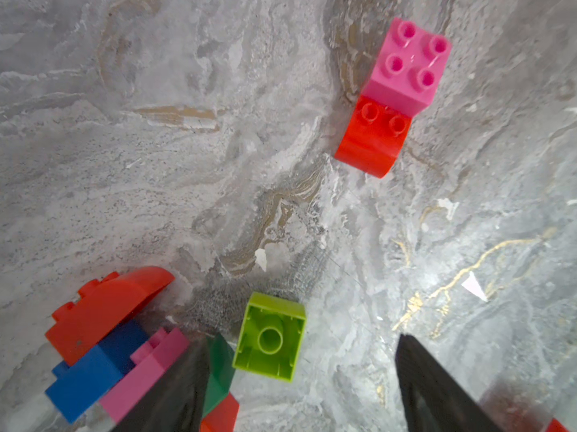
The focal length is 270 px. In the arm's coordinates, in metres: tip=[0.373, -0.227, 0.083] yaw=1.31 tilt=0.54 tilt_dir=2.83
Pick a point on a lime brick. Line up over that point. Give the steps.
Lime brick: at (269, 336)
Going straight down, the gripper lands at: (300, 293)
Gap right in the image: about -0.016 m
Gap up in the image: about -0.017 m
Image right, in the arm's axes = (cos(yaw), sin(yaw)) = (cos(1.31), sin(1.31)) = (0.258, 0.966)
Image up, in the arm's axes = (-sin(yaw), cos(yaw)) = (-0.966, 0.258)
Move = gap right * image right + gap up * image up = -0.016 * (0.258, 0.966) + (-0.017) * (-0.966, 0.258) = (0.012, -0.020) m
Target = tip + move = (0.373, -0.227) + (0.012, -0.020) = (0.385, -0.247) m
Distance to move = sqrt(0.012^2 + (-0.020)^2) = 0.023 m
Lined up before the move (within 0.02 m)? 0.023 >= 0.02, so no
